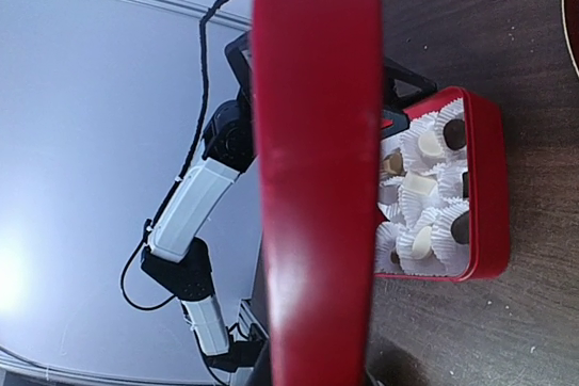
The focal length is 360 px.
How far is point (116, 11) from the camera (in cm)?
78.0
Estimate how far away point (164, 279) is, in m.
0.475
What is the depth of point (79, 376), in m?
0.708
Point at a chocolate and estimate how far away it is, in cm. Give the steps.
Pixel: (453, 130)
Opposite edges: (454, 119), (454, 149)
Apparent size = 149 - 119 = 30 px
Real size ~ 3.2 cm
Depth = focal length * real size / apparent size = 360 * 3.2 / 30 = 38.4 cm
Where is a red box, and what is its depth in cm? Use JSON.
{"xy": [486, 162], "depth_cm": 30.2}
